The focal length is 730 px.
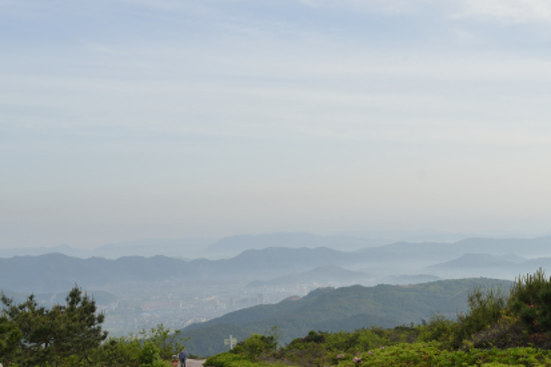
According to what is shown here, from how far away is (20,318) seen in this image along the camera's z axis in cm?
1774

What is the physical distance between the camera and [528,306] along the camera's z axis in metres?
12.1

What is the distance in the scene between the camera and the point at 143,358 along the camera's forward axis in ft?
76.5

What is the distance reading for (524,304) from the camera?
1226cm

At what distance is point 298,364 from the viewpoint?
79.9 ft

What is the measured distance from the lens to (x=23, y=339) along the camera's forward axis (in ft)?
57.0

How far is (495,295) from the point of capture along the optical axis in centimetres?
1603

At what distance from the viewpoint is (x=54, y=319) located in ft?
58.1

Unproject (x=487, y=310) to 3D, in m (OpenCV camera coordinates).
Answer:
(4.58, 2.76, 15.44)

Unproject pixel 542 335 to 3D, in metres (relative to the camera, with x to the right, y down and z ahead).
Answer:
(4.41, 2.53, 11.74)

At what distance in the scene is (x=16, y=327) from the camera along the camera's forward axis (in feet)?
51.1
